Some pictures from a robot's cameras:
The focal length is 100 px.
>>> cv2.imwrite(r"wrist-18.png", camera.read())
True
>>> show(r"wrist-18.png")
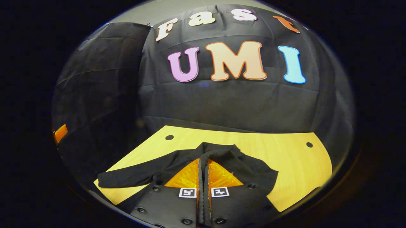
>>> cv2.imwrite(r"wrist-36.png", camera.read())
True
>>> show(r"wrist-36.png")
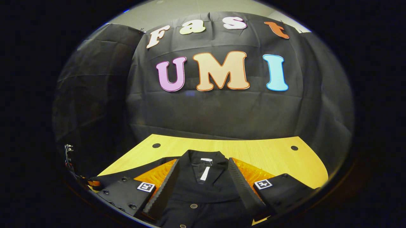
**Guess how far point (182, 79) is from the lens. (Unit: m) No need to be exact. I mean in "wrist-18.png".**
roughly 0.74 m

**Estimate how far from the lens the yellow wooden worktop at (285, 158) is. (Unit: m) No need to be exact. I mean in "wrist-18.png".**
roughly 0.32 m

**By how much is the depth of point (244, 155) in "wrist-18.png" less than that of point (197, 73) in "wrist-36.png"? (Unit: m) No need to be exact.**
0.28 m

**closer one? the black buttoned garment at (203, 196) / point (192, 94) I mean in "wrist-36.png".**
the black buttoned garment at (203, 196)

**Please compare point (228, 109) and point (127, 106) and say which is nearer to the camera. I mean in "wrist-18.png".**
point (228, 109)

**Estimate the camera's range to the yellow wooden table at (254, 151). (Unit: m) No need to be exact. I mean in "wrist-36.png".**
roughly 0.47 m

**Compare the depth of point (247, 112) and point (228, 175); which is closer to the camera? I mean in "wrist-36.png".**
point (228, 175)

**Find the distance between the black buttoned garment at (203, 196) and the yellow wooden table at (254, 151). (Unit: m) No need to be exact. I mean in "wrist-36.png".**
roughly 0.36 m

